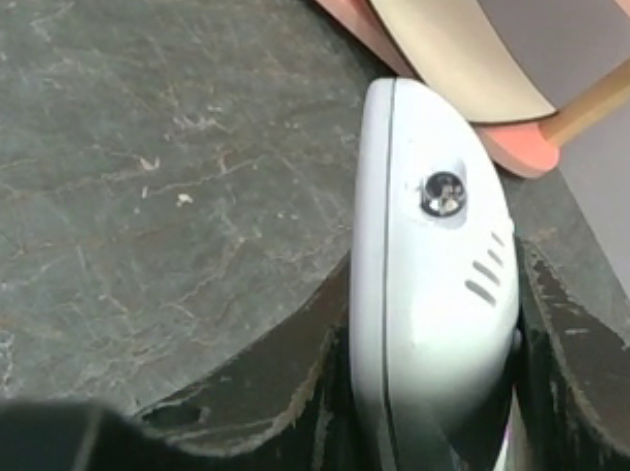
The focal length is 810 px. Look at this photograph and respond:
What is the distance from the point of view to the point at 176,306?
1.289 ft

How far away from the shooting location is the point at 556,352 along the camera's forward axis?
0.305 feet

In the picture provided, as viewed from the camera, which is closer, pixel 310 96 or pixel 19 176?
pixel 19 176

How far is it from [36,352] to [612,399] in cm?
29.2

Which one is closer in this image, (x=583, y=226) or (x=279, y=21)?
(x=279, y=21)

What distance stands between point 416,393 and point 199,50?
44.2 cm

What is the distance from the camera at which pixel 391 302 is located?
8.7 centimetres

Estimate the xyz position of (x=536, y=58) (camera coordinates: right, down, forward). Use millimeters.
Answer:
(246, -197, 870)

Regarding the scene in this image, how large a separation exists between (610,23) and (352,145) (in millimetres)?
409

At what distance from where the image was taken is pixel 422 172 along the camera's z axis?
0.094 metres

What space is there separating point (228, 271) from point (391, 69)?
305mm

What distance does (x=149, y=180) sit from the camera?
16.60 inches

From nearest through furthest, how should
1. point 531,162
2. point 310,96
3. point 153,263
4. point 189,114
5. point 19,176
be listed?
point 19,176 → point 153,263 → point 189,114 → point 310,96 → point 531,162

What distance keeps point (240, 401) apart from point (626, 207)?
31.09 inches

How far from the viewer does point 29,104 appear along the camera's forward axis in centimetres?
39.6

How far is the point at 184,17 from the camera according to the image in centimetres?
50.9

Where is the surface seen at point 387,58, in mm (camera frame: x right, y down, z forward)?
(57, -139, 630)

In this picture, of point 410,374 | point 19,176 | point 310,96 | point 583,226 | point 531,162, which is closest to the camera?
point 410,374

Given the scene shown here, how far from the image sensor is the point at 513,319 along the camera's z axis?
0.096 meters

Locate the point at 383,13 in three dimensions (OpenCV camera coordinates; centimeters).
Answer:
(5.1, -16.7, 59.9)

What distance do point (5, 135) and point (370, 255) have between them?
1.061 ft

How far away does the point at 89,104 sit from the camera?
42.1 centimetres

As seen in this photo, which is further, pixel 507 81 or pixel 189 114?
pixel 507 81
